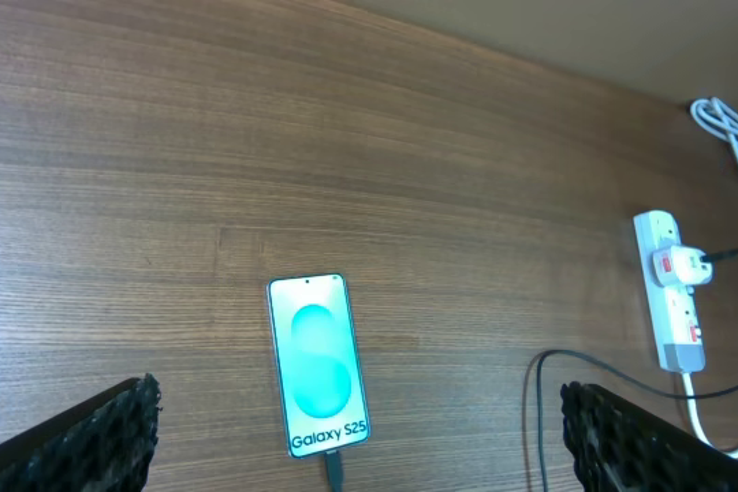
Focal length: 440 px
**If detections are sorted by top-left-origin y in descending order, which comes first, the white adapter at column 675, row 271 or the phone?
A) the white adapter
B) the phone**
B)

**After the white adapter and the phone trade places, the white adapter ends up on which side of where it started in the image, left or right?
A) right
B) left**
B)

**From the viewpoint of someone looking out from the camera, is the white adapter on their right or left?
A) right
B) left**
A)

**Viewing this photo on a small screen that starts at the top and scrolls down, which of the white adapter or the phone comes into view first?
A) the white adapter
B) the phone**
A)

